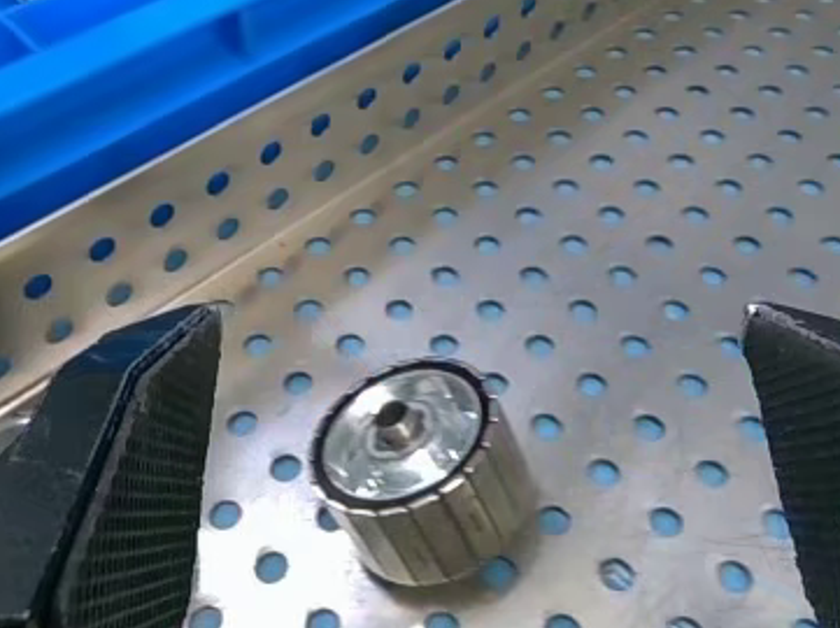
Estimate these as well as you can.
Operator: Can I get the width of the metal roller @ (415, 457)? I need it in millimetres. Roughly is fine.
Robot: I'd estimate 32 mm.
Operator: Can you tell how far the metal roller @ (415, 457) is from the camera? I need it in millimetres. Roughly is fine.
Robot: Roughly 156 mm from the viewpoint.
